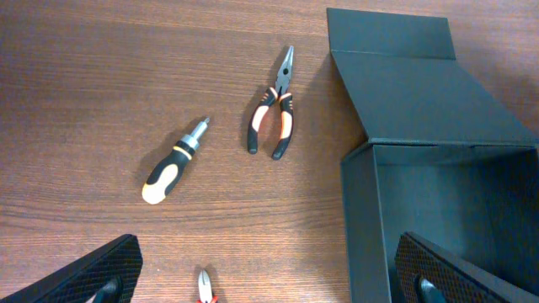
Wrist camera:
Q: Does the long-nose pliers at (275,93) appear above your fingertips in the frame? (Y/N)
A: Y
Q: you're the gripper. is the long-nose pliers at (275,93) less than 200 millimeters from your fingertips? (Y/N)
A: N
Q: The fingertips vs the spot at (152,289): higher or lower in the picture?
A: higher
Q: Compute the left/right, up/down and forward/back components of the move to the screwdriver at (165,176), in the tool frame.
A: left 112 millimeters, down 80 millimeters, forward 181 millimeters
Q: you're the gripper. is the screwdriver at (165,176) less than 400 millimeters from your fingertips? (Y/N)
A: Y
